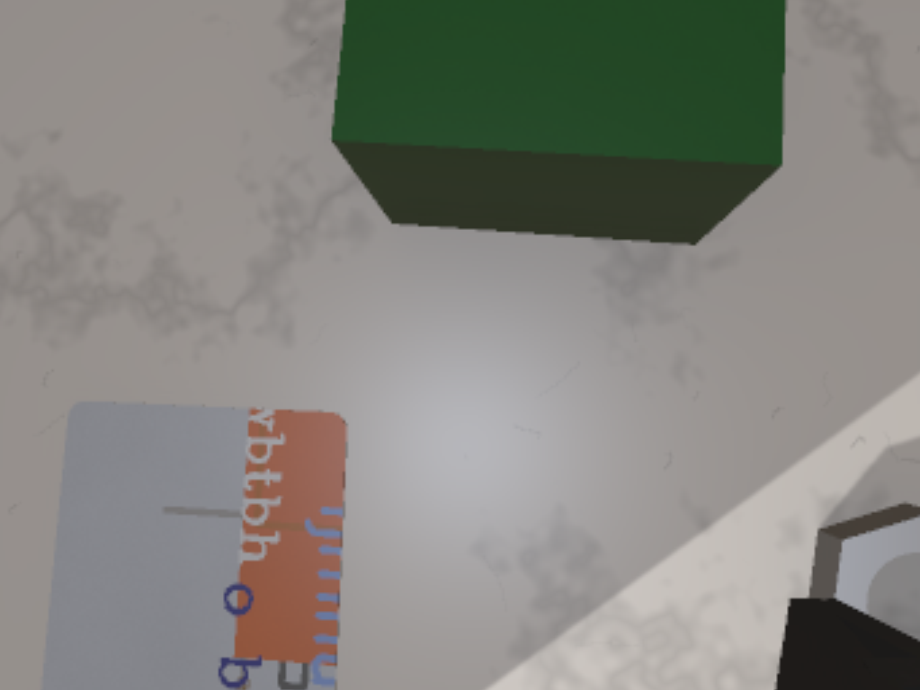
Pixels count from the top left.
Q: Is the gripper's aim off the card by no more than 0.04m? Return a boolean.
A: False
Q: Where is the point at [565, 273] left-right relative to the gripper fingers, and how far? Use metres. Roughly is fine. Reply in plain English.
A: Relative to the jaws, the side-to-side position of the point at [565, 273] is 0.04m right.
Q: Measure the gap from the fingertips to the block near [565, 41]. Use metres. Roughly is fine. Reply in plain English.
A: Distance from the fingertips to the block near [565, 41]: 0.08m.
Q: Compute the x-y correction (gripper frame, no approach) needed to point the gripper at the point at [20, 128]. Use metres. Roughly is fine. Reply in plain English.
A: The sideways and vertical offset from the gripper's axis to the point at [20, 128] is 0.07m left and 0.03m up.
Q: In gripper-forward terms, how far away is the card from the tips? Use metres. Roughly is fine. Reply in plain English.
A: Along the tool axis, the card sits beyond the tool tip by 0.07m.
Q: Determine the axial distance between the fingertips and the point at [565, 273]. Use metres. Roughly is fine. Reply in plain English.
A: Looking down the gripper's axis, the fingertips are behind the point at [565, 273] by 0.08m.
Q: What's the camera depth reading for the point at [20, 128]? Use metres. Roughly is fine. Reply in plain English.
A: Relative to the camera, the point at [20, 128] sits at a depth of 0.20m.
